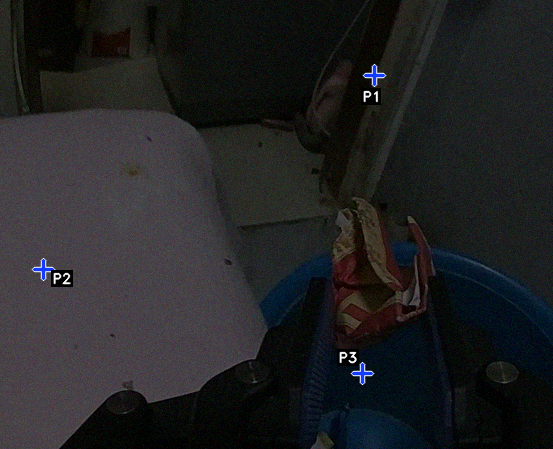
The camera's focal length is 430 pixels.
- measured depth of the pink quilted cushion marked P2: 18.2 centimeters.
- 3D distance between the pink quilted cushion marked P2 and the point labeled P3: 37.2 centimeters.
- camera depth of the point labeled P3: 45.8 centimeters.
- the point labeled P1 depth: 81.9 centimeters.
